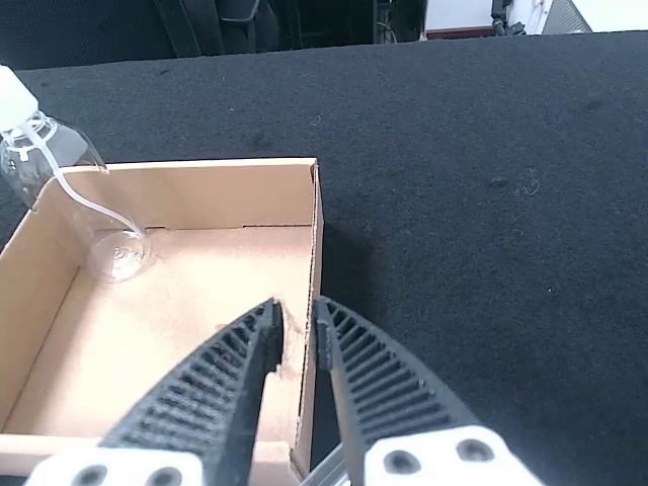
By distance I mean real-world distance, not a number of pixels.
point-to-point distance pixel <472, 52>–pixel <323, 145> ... 14.4 cm
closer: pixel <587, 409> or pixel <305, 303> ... pixel <587, 409>
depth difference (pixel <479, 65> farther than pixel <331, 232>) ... 7.3 cm
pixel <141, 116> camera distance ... 35.1 cm
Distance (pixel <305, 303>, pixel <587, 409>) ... 13.6 cm
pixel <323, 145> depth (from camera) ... 31.1 cm
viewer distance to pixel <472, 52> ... 35.1 cm
